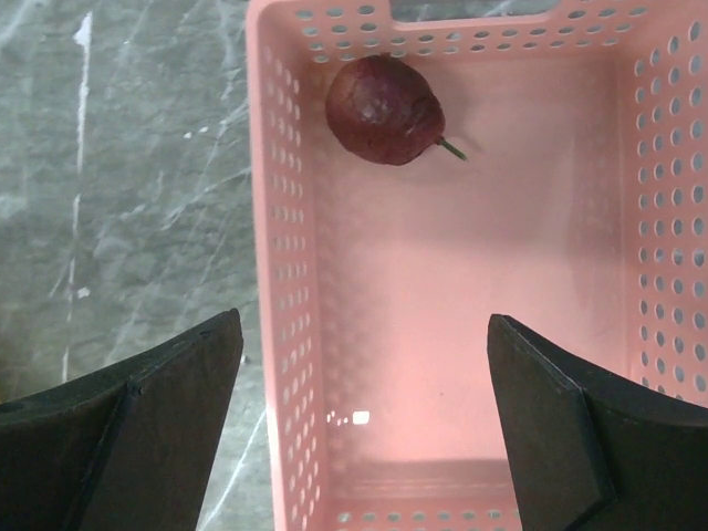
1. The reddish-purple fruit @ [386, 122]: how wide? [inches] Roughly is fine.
2 inches
